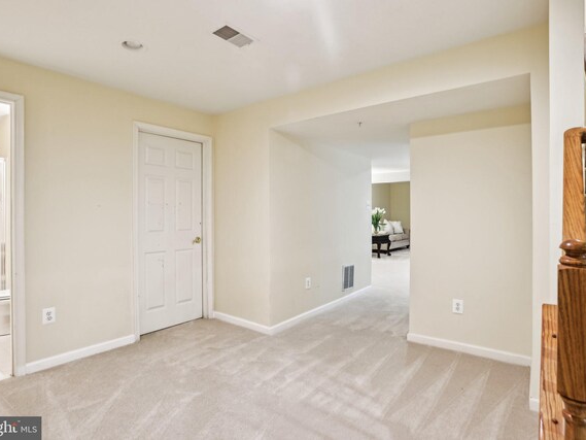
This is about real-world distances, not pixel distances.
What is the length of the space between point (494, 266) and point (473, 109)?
1.26 metres

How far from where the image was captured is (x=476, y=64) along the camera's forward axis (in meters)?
2.19

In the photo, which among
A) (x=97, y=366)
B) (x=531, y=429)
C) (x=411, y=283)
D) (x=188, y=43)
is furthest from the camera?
(x=411, y=283)

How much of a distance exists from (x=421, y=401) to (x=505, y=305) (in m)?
1.15

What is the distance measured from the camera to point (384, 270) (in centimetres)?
683

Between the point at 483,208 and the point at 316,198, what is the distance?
5.84 feet

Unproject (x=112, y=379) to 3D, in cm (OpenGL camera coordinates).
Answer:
(-126, -112, -246)

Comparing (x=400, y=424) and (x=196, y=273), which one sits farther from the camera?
(x=196, y=273)

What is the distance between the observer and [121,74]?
2.73 m

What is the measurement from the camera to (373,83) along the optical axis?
2631mm

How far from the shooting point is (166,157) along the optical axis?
3494 mm

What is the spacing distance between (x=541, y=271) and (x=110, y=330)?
10.7ft

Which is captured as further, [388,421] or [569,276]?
[388,421]

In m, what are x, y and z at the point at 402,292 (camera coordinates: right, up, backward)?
(1.58, -1.04, -4.99)

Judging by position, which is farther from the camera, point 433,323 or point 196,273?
point 196,273

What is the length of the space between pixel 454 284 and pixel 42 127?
3.52 m

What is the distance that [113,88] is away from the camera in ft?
9.89

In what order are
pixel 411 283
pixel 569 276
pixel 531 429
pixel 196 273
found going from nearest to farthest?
1. pixel 569 276
2. pixel 531 429
3. pixel 411 283
4. pixel 196 273

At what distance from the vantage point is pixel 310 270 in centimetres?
393

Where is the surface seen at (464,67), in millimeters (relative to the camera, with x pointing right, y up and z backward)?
(1118, 990, -2232)

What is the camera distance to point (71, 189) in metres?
2.79

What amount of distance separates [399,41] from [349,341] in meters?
2.43

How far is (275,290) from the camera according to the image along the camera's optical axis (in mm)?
3451
